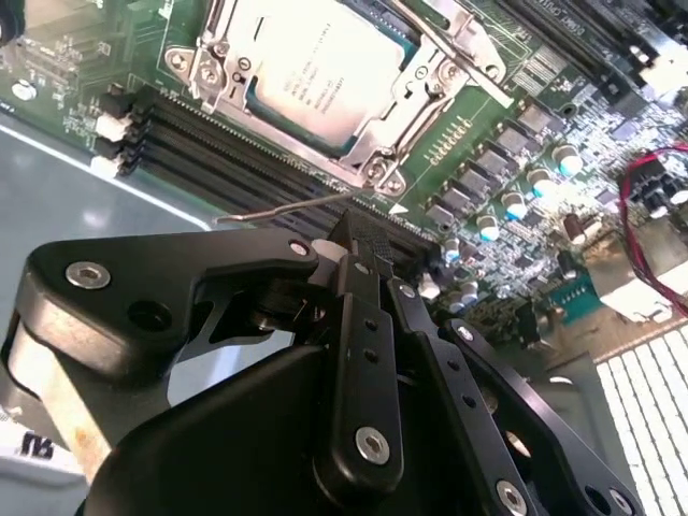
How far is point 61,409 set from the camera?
0.212 feet

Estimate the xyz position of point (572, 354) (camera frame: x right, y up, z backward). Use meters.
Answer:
(0.109, -0.046, -0.201)

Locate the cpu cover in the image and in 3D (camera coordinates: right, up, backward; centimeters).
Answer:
(425,81), at (2.7, 5.8, -14.0)

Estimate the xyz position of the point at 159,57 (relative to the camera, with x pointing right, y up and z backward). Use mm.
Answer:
(-66, 72, -151)

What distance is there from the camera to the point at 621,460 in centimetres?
16.3

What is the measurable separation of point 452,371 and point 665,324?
0.13 m

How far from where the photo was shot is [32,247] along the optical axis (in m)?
0.15

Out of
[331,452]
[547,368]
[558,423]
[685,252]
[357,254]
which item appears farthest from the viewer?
[547,368]

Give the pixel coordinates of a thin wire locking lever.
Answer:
(281,208)

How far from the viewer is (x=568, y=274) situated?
18.8 cm

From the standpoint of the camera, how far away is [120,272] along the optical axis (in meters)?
0.07

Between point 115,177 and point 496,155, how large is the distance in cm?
15.9

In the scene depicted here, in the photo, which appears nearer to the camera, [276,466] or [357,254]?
[276,466]

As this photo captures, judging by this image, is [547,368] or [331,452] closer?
[331,452]

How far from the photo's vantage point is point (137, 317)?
0.07 meters

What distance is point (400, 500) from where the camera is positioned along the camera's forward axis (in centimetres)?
6.5

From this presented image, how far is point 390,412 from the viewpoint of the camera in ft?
0.23

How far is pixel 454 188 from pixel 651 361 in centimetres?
10.6

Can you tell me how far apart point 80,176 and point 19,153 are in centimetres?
2.3
